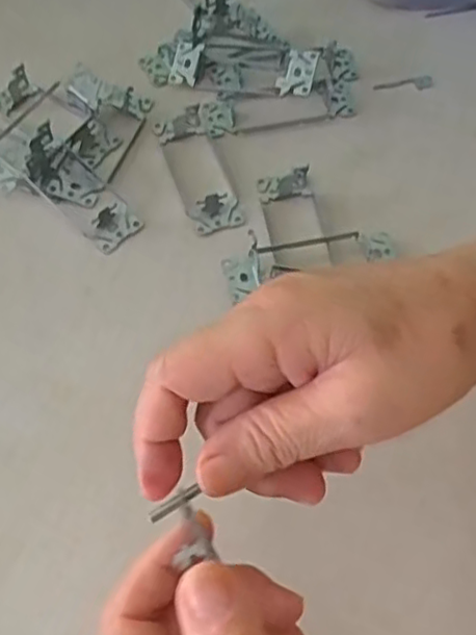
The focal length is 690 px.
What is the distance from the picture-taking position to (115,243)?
17.32 inches

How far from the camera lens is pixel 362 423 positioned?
0.757 feet

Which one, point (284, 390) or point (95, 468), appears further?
point (95, 468)

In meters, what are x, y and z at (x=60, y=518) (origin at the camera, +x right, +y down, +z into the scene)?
(-0.090, 0.103, 0.345)

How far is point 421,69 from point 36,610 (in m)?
0.44

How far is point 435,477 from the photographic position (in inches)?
13.83

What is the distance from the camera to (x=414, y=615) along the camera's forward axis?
0.32 meters

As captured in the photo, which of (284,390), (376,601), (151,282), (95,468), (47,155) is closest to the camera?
(284,390)

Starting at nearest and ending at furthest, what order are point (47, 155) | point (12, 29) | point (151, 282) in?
point (151, 282) → point (47, 155) → point (12, 29)

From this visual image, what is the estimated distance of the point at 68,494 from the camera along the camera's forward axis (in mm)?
352

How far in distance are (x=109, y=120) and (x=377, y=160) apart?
0.19 meters

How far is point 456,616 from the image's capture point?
322mm

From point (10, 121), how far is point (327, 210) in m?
0.24

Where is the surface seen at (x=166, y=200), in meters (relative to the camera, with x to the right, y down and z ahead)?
(-0.047, -0.076, 0.456)

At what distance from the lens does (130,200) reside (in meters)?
0.45

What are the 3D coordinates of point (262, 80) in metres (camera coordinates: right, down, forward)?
(0.018, -0.172, 0.512)

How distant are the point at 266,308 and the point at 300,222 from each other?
0.22m

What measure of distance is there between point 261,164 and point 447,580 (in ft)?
0.93

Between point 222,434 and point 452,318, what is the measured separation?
0.09 meters

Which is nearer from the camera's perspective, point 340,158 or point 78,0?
point 340,158

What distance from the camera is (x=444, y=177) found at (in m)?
0.48

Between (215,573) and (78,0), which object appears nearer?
(215,573)

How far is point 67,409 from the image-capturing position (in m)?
0.38
